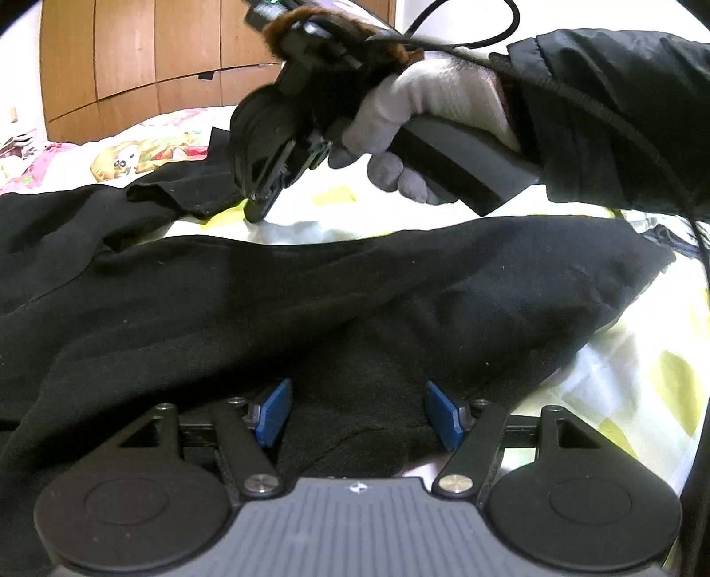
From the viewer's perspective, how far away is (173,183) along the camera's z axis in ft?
0.871

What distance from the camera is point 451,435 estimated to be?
99mm

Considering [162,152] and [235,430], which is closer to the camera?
[235,430]

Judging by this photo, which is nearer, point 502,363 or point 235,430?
point 235,430

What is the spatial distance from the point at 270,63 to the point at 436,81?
213.9 centimetres

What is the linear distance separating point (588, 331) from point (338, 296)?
6.04 inches

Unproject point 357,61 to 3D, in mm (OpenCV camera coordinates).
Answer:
(0, -114, 121)

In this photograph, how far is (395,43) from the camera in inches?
4.43

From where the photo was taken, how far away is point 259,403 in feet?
0.338

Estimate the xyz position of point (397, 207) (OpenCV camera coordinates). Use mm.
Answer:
(39, -101, 313)

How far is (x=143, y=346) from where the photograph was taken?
0.134 meters

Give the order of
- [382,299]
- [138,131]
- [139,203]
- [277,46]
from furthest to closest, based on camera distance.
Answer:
[138,131], [139,203], [382,299], [277,46]

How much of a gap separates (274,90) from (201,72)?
2.032 metres

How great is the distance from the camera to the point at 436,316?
17.1 cm

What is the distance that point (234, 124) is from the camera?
0.149m

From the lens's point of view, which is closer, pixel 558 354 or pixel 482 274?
pixel 558 354

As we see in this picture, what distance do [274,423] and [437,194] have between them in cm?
13.4

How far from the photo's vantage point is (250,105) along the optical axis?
5.65 inches

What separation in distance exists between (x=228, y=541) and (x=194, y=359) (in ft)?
0.335

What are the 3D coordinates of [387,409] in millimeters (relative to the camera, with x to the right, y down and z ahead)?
(12, 42, 135)

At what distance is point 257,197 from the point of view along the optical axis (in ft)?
0.650

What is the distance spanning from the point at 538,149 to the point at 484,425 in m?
0.118

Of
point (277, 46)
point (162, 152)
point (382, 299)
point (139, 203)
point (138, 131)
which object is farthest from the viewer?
point (138, 131)
